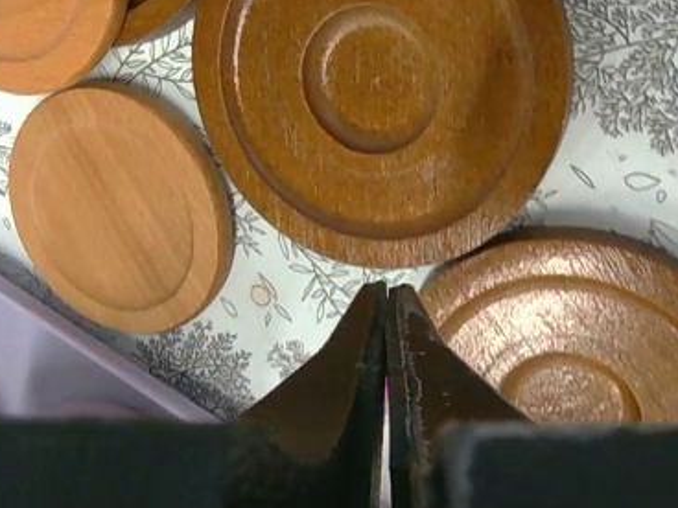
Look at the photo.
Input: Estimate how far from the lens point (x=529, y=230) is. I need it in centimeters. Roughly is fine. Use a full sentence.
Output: Point (x=529, y=230) sits 20cm from the camera.
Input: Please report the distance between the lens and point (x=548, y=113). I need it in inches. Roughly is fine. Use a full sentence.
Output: Along the camera's viewing axis, point (x=548, y=113) is 7in out.
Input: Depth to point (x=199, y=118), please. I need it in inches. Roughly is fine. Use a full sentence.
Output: Relative to the camera, point (x=199, y=118) sits at a depth of 9in.
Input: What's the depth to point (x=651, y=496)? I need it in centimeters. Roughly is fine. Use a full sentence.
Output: In this image, the depth of point (x=651, y=496) is roughly 3cm.
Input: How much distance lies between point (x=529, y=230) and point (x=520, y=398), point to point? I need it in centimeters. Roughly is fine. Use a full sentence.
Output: The vector from point (x=529, y=230) to point (x=520, y=398) has a length of 5cm.
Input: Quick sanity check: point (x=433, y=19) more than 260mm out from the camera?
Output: no
